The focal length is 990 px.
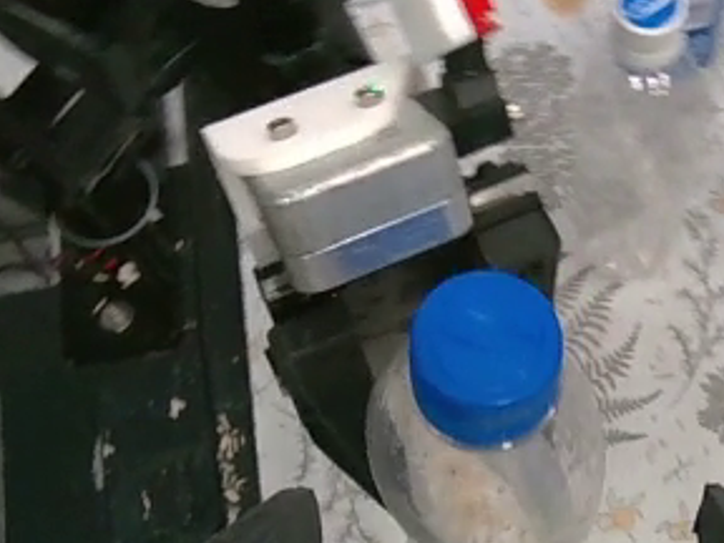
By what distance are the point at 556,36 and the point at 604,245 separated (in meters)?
0.165

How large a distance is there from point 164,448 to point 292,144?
407 mm

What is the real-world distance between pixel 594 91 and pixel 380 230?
29.0cm

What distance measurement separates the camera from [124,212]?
2.043 feet

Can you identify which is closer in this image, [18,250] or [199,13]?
[199,13]

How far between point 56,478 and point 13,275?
138mm

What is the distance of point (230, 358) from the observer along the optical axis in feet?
1.981

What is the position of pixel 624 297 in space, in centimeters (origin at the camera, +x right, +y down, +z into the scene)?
(15.6, 1.5, 57.5)

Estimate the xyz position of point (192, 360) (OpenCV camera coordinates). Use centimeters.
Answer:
(-9.9, 5.4, 60.8)

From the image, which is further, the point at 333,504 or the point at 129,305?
the point at 129,305

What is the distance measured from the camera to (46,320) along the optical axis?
24.91 inches

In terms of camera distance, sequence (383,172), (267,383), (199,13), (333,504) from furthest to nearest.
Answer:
(267,383) > (333,504) > (199,13) > (383,172)

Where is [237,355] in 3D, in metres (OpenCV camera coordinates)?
(-0.072, 0.051, 0.603)

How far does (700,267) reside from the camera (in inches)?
22.66

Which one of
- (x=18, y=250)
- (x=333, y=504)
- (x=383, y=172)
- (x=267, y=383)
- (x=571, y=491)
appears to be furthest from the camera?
(x=18, y=250)

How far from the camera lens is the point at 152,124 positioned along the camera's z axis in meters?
0.688

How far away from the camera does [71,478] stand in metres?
0.584

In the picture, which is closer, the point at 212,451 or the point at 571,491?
the point at 571,491

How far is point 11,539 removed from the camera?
0.573 meters

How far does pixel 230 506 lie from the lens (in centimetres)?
56.4

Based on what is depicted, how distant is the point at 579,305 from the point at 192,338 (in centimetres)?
23.3

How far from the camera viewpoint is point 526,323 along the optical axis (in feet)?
0.614

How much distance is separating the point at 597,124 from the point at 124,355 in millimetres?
311
